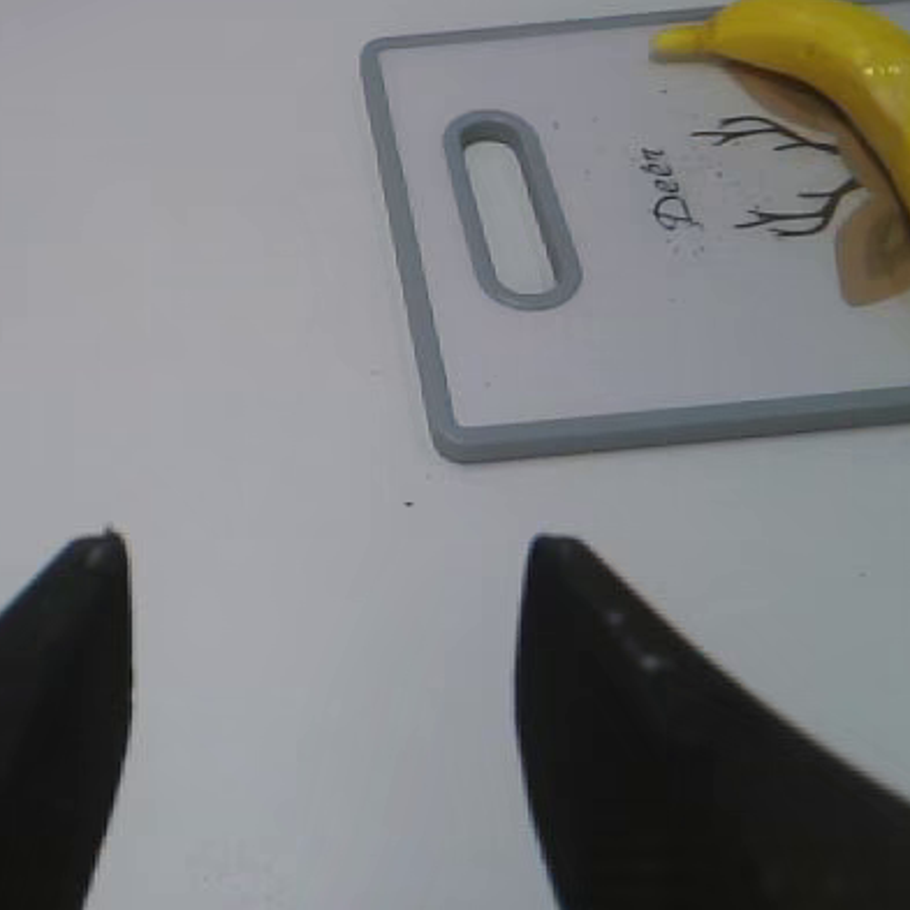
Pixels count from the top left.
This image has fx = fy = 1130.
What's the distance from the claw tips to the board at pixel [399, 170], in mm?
The fingertips are 369 mm from the board at pixel [399, 170].
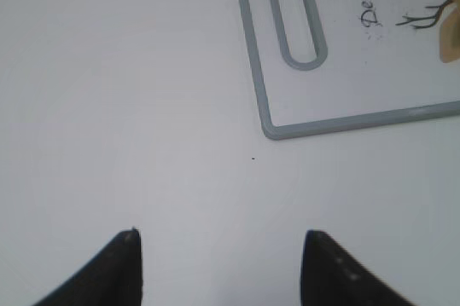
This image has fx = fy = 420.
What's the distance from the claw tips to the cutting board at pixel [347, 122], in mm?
The fingertips are 255 mm from the cutting board at pixel [347, 122].
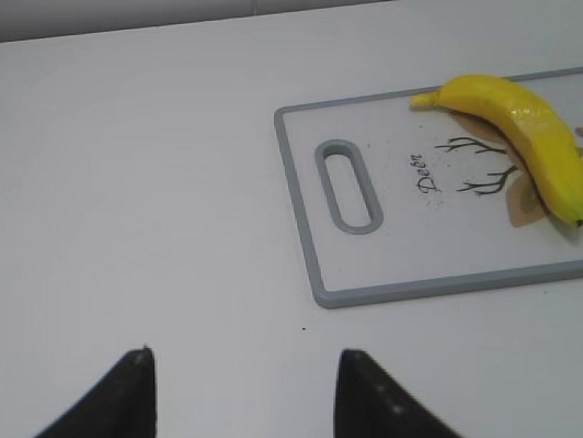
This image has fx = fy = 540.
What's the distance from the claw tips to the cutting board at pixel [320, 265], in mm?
The fingertips are 294 mm from the cutting board at pixel [320, 265].
